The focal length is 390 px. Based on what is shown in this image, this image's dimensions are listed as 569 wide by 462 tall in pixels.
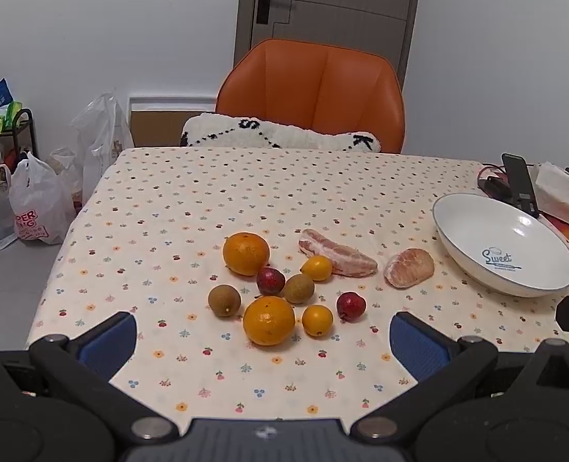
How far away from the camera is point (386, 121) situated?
0.87 m

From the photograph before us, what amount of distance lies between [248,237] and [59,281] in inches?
7.21

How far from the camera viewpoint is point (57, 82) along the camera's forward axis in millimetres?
1488

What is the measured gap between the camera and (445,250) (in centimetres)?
43.7

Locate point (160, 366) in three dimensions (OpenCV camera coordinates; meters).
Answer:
(-0.090, 0.099, 0.258)

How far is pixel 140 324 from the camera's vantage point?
0.29m

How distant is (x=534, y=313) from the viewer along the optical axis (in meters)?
0.35

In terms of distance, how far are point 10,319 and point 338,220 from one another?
4.134ft

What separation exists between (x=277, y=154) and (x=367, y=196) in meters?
0.17

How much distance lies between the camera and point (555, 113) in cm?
96.5

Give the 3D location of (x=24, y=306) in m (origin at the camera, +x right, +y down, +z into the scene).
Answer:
(-0.948, 0.284, 1.162)

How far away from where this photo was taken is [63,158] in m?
1.50

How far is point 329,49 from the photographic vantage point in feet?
3.11

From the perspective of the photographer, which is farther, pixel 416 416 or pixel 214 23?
pixel 214 23

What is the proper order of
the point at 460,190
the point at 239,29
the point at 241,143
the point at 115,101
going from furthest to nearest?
the point at 239,29, the point at 115,101, the point at 241,143, the point at 460,190

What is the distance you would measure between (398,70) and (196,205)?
1.73m

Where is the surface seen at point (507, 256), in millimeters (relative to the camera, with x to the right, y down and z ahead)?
(286, 34, 435)

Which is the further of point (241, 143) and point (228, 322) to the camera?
point (241, 143)

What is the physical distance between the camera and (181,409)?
23.2 centimetres

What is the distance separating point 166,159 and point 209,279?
11.11 inches

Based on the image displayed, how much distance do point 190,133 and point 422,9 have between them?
1.43 m

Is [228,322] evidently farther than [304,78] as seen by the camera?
No

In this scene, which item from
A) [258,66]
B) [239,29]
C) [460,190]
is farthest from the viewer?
[239,29]
